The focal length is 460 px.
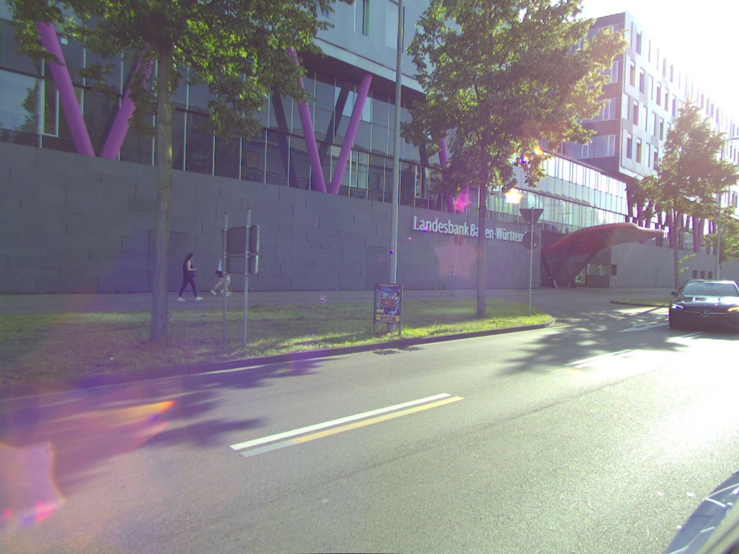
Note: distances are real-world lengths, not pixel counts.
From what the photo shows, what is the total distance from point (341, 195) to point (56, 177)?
501 inches

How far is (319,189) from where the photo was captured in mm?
23489

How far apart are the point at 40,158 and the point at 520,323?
16629 mm

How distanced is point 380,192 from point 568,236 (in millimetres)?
19382

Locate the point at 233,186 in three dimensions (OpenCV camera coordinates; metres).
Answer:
(-6.06, -3.88, 20.09)

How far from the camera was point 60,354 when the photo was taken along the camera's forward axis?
7050mm

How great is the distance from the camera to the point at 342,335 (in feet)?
31.6

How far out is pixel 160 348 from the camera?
7687 mm

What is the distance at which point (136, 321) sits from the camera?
10.7 metres

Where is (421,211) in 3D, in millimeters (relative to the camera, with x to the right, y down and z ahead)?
(3201, -3861, 28273)

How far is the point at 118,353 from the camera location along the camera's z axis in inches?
285

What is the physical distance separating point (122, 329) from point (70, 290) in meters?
8.57

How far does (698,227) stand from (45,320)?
79621 millimetres

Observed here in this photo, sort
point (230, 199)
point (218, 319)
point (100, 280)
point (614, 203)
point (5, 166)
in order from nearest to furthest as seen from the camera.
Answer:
point (218, 319) < point (5, 166) < point (100, 280) < point (230, 199) < point (614, 203)

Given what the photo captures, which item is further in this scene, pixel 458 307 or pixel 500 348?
pixel 458 307

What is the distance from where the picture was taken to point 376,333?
10539 mm

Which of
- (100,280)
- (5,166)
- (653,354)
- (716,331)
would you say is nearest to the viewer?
(653,354)

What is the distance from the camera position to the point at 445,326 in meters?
11.8

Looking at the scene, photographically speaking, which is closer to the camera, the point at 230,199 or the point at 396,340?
the point at 396,340

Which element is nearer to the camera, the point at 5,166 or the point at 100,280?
the point at 5,166

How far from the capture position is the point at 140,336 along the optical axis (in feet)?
28.1

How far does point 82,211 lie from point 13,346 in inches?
406

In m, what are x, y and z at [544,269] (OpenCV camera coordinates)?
(16.26, -0.64, 43.41)
